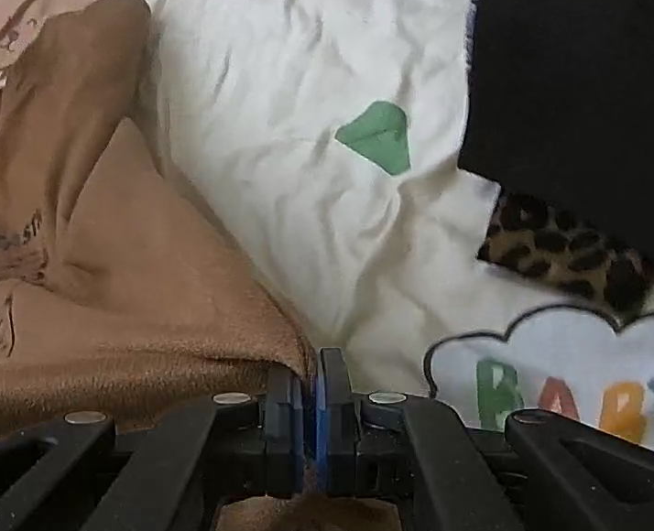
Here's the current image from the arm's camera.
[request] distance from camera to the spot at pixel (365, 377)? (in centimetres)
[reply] approximately 37.5 centimetres
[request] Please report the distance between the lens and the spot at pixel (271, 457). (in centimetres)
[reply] approximately 9.6 centimetres
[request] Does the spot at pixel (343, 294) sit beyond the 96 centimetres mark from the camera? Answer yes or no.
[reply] no
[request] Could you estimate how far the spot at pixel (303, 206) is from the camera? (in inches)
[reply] approximately 16.9 inches
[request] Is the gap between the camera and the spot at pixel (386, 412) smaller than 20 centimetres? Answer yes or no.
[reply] yes
